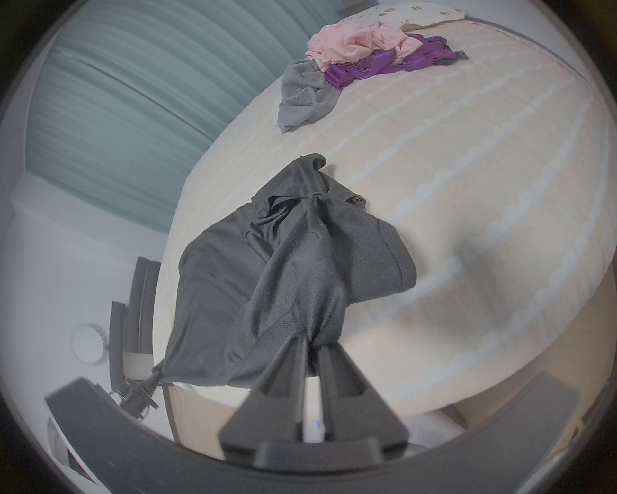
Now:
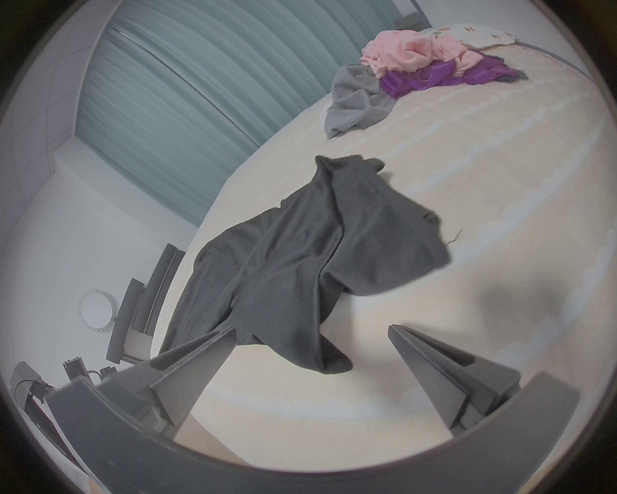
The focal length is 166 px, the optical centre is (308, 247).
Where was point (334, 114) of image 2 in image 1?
[286, 111]
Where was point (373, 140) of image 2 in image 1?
[321, 136]
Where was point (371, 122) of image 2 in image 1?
[319, 116]
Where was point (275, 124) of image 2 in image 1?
[227, 115]
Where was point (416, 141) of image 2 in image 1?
[356, 135]
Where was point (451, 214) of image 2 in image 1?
[378, 197]
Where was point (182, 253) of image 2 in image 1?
[156, 263]
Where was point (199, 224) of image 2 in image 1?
[166, 229]
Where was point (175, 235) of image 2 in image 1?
[143, 246]
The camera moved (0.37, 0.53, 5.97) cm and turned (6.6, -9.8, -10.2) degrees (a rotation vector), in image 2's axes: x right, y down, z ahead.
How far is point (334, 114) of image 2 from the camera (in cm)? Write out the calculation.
Same point in image 1: (286, 111)
Lens distortion: too large to triangulate
Estimated depth ≈ 28.8 cm
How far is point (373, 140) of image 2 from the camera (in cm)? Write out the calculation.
Same point in image 1: (321, 136)
Lens distortion: too large to triangulate
Estimated depth ≈ 22.2 cm
